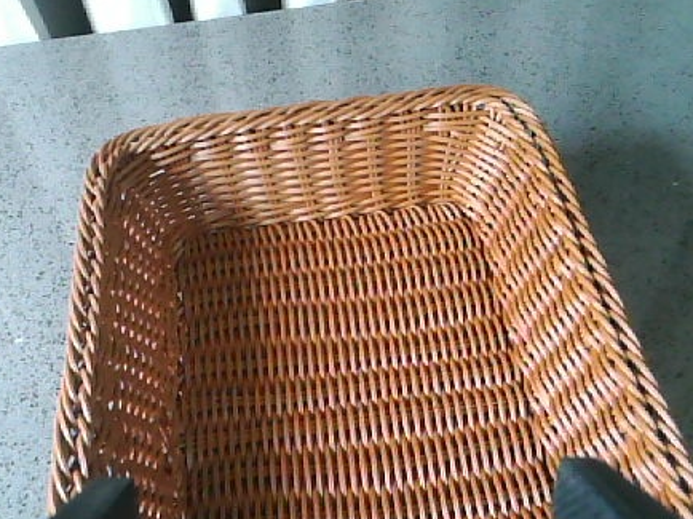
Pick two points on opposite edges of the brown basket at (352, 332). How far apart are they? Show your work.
Real size ≈ 24.5 cm
Edges: (59, 410), (665, 410)
Size in pixels = 665 − 59 = 606 px
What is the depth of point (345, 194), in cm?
45.3
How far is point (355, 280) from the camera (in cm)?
43.1
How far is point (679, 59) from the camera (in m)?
0.56
